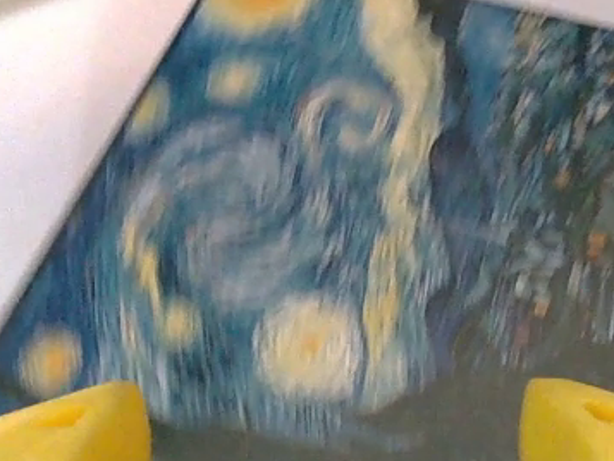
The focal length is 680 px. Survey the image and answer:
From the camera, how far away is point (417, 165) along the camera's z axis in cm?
22.4

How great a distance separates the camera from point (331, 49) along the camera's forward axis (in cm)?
24.7

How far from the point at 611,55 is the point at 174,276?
17.7 centimetres

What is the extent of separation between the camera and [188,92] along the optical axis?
0.784 feet

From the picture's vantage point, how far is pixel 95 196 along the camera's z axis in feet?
0.724

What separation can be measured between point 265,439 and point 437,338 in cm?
5.6

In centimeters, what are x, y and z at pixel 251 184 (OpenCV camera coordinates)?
(-1.8, -1.5, 22.2)

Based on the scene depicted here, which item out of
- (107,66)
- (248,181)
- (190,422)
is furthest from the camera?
(107,66)

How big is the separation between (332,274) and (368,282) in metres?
0.011

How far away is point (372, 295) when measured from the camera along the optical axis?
0.668 feet

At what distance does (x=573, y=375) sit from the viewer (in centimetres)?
19.3

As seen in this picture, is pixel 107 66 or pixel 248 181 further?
pixel 107 66

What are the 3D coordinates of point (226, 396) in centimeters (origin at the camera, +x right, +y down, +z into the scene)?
(-2.2, 4.5, 19.2)

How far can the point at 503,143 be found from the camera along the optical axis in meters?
0.228

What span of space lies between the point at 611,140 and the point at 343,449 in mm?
138

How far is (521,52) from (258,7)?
0.102m

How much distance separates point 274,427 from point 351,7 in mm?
158

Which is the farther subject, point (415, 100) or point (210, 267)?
point (415, 100)

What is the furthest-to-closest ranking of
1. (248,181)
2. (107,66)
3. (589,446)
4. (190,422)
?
1. (107,66)
2. (248,181)
3. (190,422)
4. (589,446)

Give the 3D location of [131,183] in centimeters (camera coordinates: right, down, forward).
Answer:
(-5.7, -1.6, 22.2)

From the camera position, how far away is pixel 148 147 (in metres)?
0.229

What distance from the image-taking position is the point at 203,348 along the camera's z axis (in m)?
0.198

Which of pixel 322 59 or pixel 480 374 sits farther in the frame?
pixel 322 59
